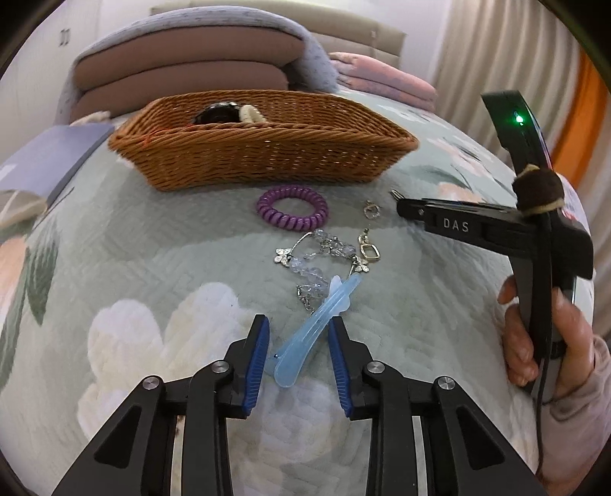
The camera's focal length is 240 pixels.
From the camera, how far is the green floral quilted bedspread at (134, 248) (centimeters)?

13.9

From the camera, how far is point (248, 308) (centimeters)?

12.8

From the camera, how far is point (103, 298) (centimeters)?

11.0

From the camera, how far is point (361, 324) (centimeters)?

13.1

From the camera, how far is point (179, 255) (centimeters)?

14.2

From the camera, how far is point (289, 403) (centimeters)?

9.9

